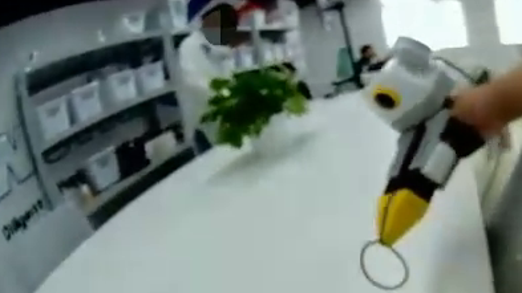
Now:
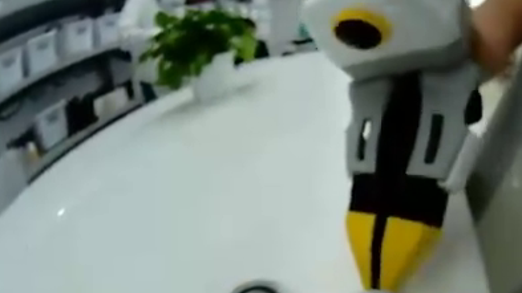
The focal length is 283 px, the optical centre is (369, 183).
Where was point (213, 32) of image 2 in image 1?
[267, 97]
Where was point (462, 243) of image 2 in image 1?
[482, 281]
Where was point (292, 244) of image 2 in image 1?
[374, 287]
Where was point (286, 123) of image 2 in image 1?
[349, 186]
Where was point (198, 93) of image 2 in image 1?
[257, 147]
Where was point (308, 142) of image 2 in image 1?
[371, 205]
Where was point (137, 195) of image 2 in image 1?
[234, 251]
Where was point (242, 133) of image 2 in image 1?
[313, 195]
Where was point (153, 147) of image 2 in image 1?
[231, 205]
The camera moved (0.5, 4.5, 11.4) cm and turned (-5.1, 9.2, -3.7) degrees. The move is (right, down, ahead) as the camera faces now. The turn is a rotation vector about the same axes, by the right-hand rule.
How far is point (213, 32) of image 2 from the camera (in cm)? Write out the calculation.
Match in image 1: (267, 97)
Lens distortion: too large to triangulate
Estimated depth ≈ 56.0 cm
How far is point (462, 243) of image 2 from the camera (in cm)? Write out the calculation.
Match in image 1: (482, 281)
Lens distortion: too large to triangulate
Estimated depth ≈ 18.8 cm
